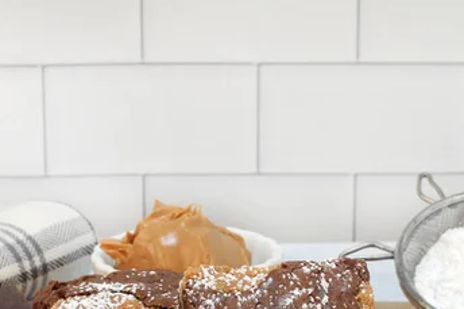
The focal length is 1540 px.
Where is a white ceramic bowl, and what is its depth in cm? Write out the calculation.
Location: (250, 238)
Endpoints: (92, 259), (281, 247)
Size in the image = sqrt((281 - 92)^2 + (259 - 247)^2) = 189 px
Real size ≈ 8.8 cm
Distance from the camera = focal length * real size / size in the image = 1540 * 8.8 / 189 = 71.7 cm
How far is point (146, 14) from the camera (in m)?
0.763
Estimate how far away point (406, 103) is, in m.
0.775
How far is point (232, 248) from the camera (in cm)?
69.9
